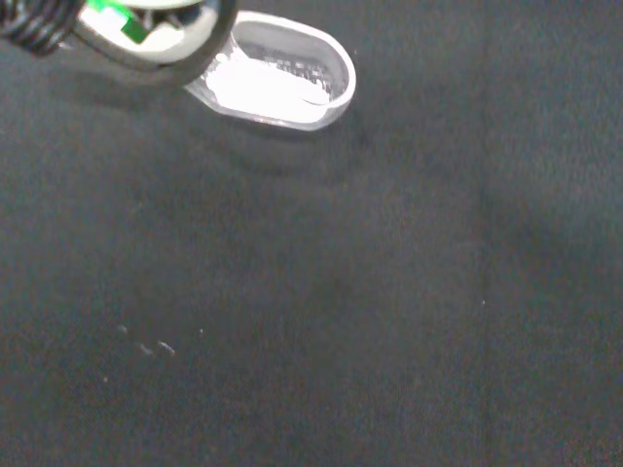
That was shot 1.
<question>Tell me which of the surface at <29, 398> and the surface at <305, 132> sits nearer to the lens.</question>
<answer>surface at <29, 398></answer>
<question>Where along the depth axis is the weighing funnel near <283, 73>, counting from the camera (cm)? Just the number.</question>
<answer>21.4</answer>
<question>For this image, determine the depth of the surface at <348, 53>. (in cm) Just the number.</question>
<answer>23.4</answer>
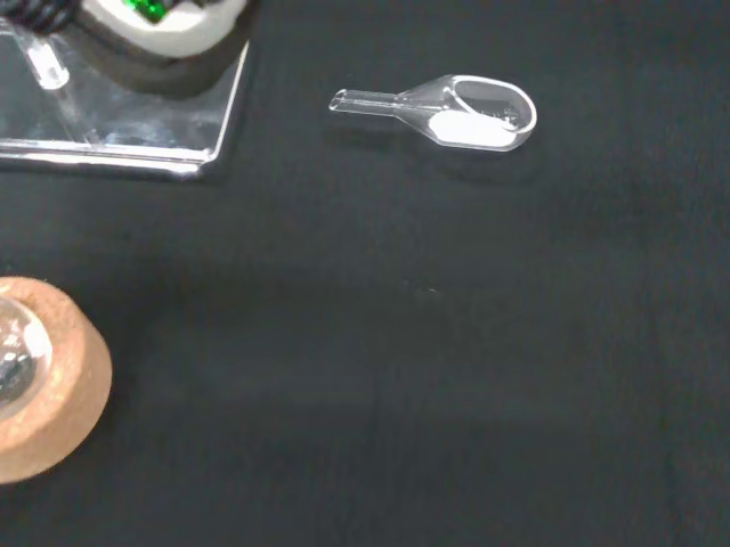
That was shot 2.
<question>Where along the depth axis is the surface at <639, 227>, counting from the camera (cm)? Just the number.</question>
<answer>33.6</answer>
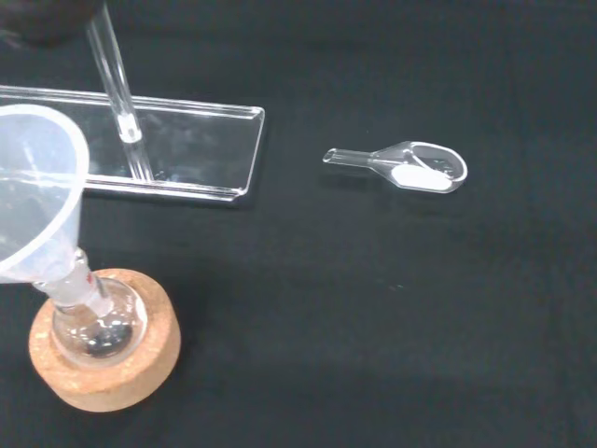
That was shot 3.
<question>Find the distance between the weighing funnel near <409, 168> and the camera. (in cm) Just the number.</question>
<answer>42.6</answer>
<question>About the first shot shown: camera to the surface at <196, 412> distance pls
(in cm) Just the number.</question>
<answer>17.0</answer>
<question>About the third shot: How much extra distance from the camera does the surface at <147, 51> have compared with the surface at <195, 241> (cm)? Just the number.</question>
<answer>13.2</answer>
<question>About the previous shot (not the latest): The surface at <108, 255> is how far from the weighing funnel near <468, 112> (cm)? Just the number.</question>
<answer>19.2</answer>
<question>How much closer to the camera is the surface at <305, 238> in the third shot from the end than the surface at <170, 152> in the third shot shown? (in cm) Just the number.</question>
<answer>25.3</answer>
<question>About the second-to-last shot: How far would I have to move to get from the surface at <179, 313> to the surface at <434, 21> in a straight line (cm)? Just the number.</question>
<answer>23.0</answer>
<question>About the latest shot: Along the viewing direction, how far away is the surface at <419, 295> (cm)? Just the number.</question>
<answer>37.5</answer>
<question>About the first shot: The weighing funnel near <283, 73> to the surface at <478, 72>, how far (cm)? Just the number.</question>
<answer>7.8</answer>
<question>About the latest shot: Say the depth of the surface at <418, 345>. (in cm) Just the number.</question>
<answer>35.3</answer>
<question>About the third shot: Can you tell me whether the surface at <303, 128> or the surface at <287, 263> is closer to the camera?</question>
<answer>surface at <287, 263></answer>
